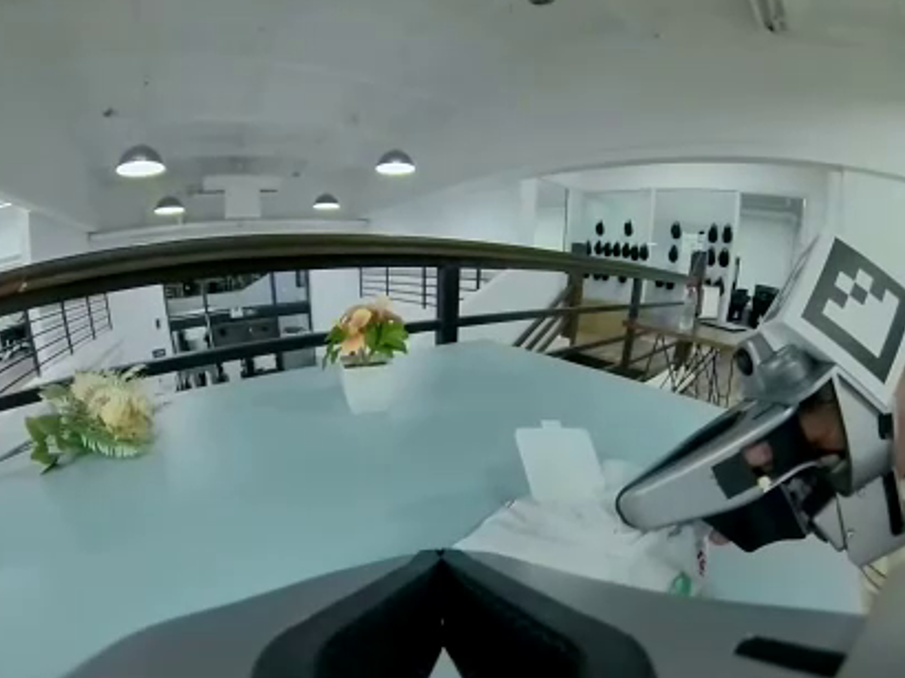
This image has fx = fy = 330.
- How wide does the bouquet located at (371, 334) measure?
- about 3.9 inches
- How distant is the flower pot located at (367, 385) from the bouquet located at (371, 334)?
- about 2.6 inches
